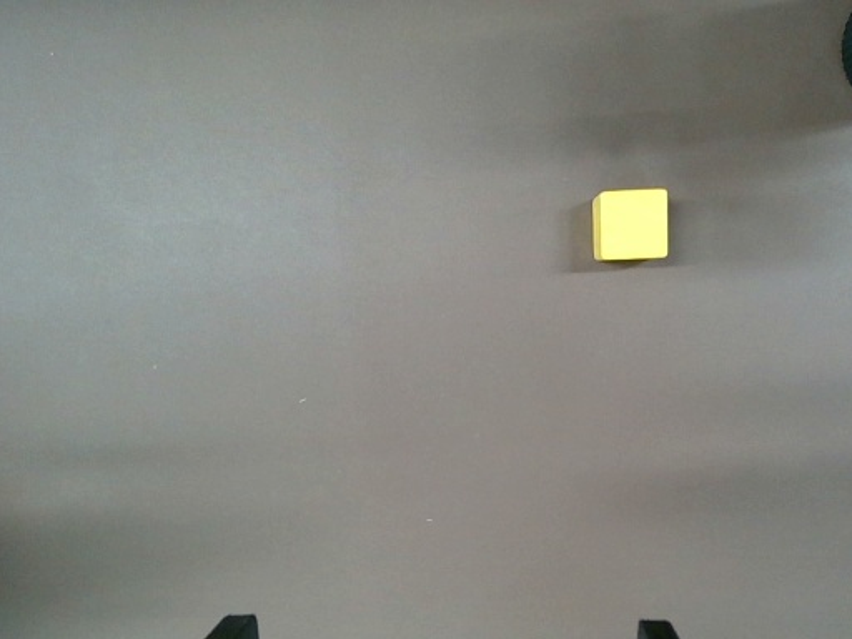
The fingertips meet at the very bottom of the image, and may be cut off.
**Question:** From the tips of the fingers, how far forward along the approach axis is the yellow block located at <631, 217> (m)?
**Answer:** 0.324

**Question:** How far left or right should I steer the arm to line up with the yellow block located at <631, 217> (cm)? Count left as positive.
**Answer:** -11.2

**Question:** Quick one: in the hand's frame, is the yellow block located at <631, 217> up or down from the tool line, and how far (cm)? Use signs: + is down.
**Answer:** -15.8

